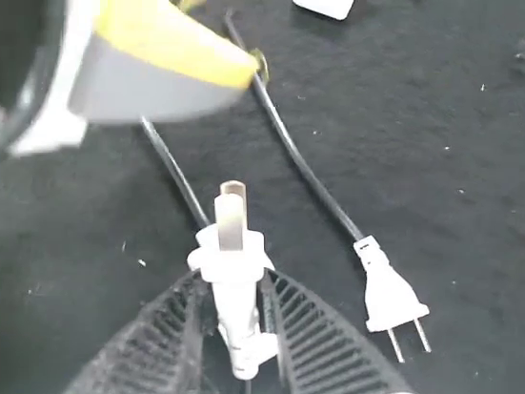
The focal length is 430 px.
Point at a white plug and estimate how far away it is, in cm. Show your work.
Location: (394, 305)
Opposite edges: (369, 315), (409, 284)
Apparent span = √((409 - 369)² + (315 - 284)²) = 51 px
True span ≈ 2.1 cm
Depth = focal length × true span / apparent span = 430 × 2.1 / 51 = 17.7 cm
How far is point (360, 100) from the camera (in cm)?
21.7
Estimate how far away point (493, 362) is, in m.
0.187
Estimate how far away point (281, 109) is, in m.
0.210
